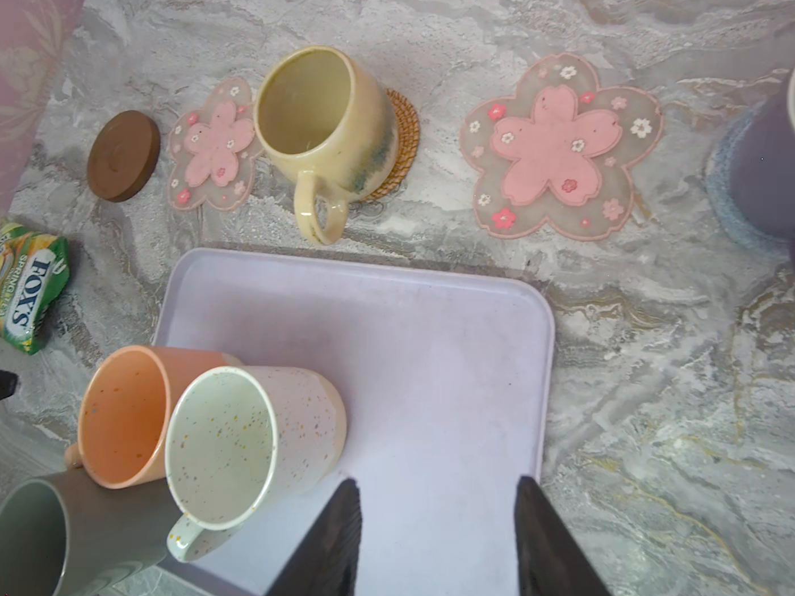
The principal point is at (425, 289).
What is the position of the cup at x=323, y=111 expressed in the camera frame? Axes: x right, y forward, z up. Answer in cm. -> -9.0, 31.9, 13.4
Using the camera axes x right, y forward, z up, what are the x, y, z coordinates of the brown disc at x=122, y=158 in cm? -> -37.9, 46.7, 14.3
